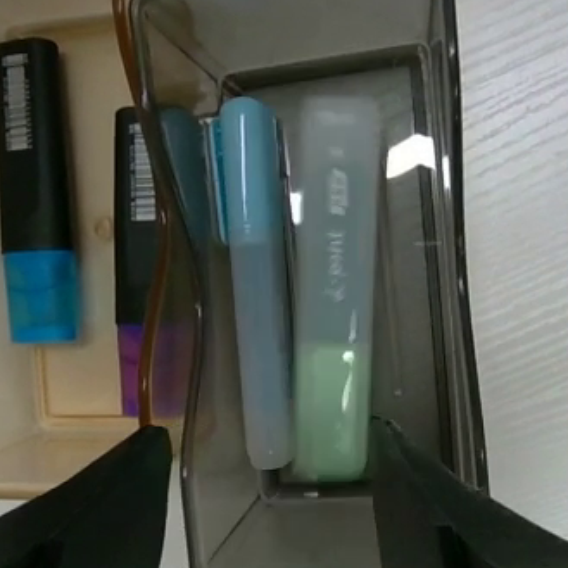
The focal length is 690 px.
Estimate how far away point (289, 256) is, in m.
0.225
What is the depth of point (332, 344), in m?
0.223
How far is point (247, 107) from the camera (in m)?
0.207
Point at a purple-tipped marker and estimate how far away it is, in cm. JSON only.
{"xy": [138, 240], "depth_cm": 22.4}
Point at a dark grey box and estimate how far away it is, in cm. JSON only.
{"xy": [454, 275], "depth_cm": 18.6}
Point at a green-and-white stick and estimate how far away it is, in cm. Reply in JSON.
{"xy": [328, 292], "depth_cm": 22.7}
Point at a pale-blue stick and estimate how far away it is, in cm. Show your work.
Pixel: (252, 275)
Edge pixels: (245, 97), (277, 468)
Apparent size = sqrt((277 - 245)**2 + (468 - 97)**2) = 372 px
Actual size ~ 11.6 cm
Depth = focal length * actual size / apparent size = 690 * 11.6 / 372 = 21.5 cm
